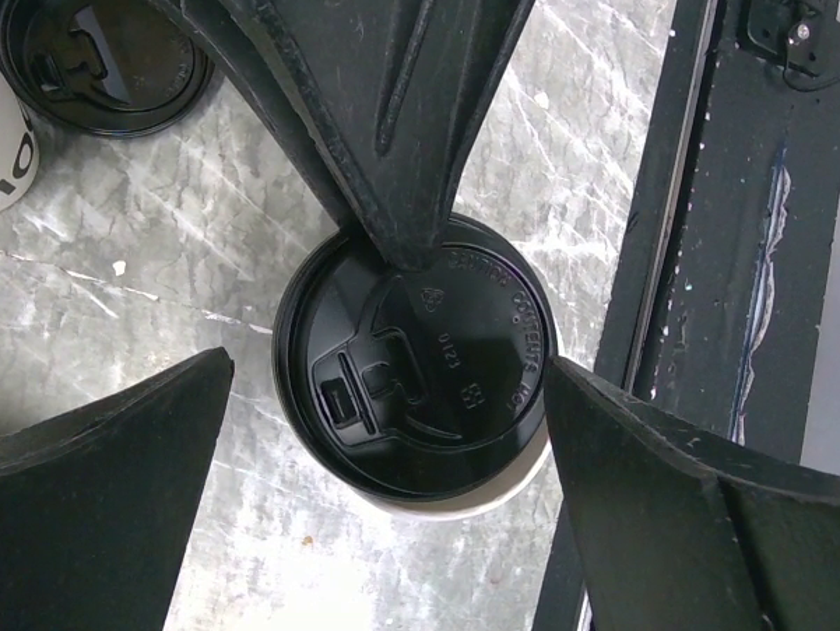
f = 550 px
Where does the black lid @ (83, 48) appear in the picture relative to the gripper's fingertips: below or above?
Above.

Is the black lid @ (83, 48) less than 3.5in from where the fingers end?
Nope.

